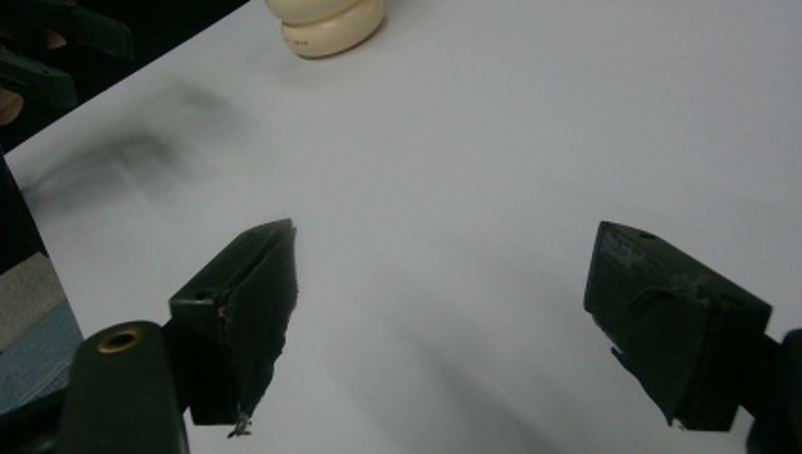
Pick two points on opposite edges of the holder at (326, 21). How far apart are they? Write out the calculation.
Physical size: about 8.9 cm
Edge pixels: (280, 29), (377, 29)
Size in pixels = 377 - 280 = 97 px
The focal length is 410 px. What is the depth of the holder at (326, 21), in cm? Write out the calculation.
Depth = focal length * physical size / size in pixels = 410 * 8.9 / 97 = 37.6 cm
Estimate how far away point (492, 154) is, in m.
0.24
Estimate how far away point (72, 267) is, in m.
0.29
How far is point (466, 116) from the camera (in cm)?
27.1
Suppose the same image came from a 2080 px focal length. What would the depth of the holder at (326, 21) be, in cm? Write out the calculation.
Depth = focal length * physical size / size in pixels = 2080 * 8.9 / 97 = 190.8 cm
